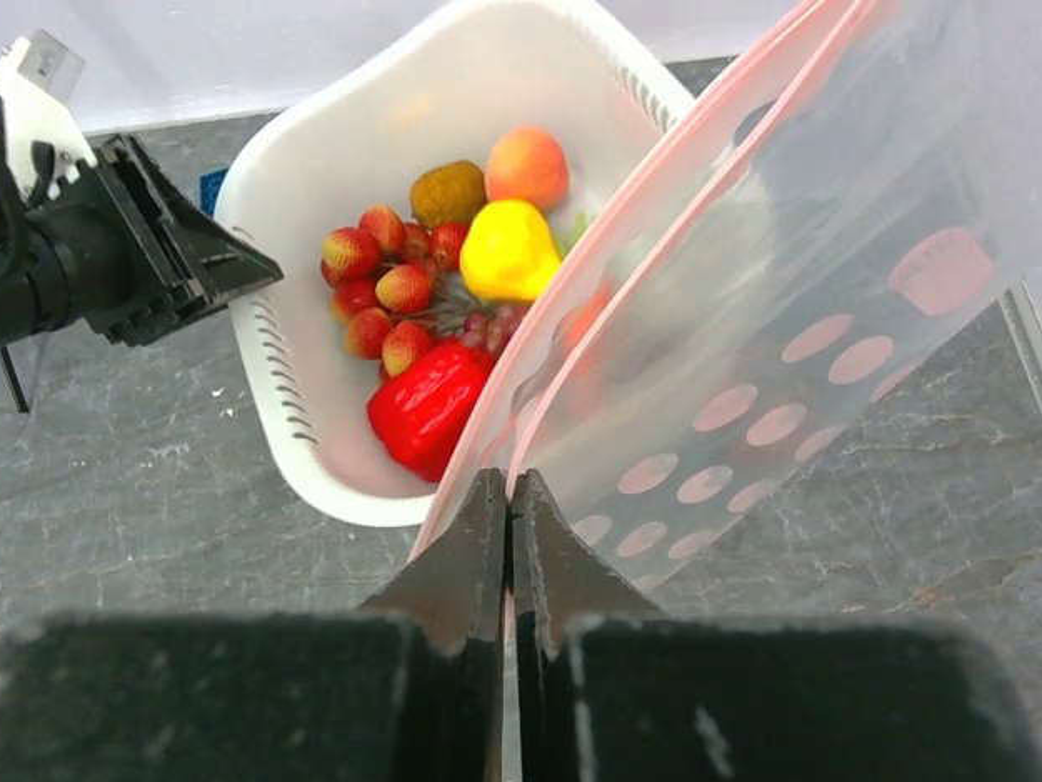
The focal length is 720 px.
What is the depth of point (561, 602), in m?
0.081
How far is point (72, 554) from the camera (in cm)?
53.3
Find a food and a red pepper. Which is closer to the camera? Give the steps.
Food: pixel (445, 192), depth ~ 56.0 cm
Red pepper: pixel (425, 399), depth ~ 45.7 cm
Depths: 45.7 < 56.0
Answer: red pepper
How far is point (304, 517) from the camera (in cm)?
51.6
